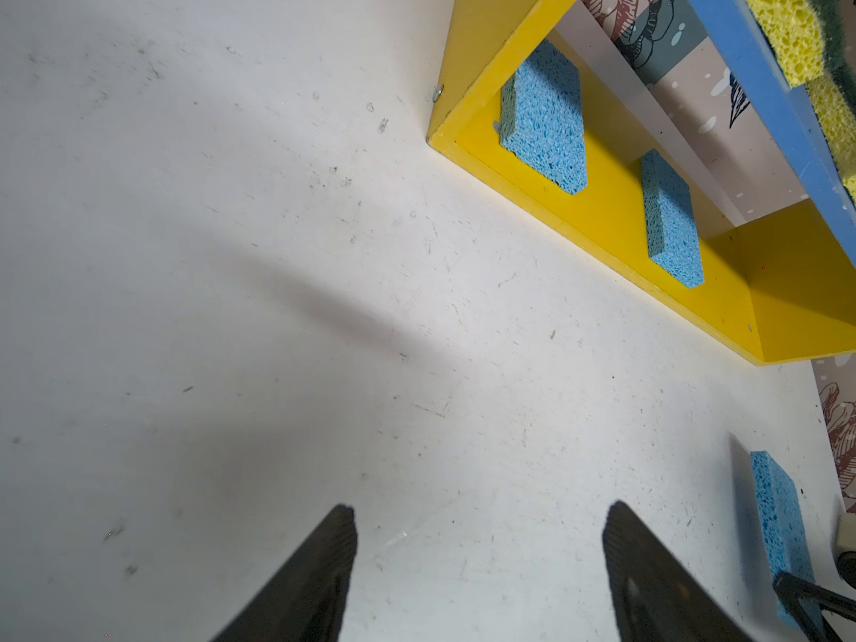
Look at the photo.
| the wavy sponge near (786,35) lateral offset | 6 in to the right |
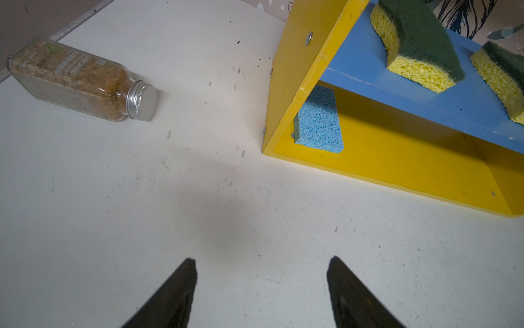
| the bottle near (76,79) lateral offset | 7 in to the left |
